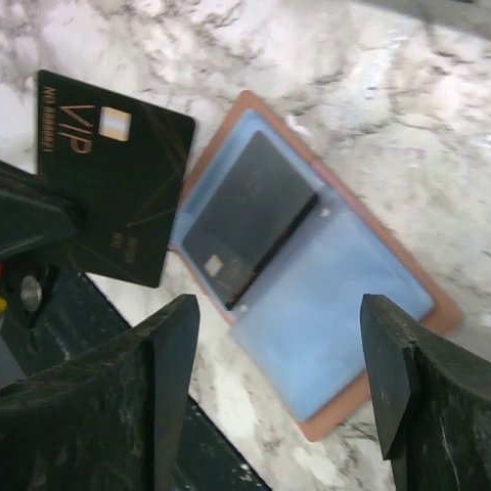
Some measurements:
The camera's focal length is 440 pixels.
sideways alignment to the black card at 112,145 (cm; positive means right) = -6
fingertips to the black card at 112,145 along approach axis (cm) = 5
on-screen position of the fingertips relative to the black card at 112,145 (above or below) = below
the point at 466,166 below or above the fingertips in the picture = above
